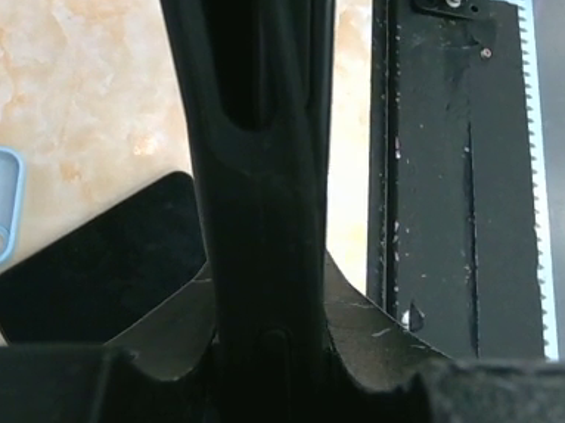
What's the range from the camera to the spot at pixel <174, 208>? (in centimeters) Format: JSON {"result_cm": 37.7}
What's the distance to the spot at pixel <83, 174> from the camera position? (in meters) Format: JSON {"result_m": 0.374}
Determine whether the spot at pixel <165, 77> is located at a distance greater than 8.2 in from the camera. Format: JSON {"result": true}
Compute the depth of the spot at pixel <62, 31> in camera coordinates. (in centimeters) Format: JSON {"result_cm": 39.2}
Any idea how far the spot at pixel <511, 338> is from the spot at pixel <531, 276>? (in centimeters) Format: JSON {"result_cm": 5.1}
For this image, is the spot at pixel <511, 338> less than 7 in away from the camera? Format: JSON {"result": false}
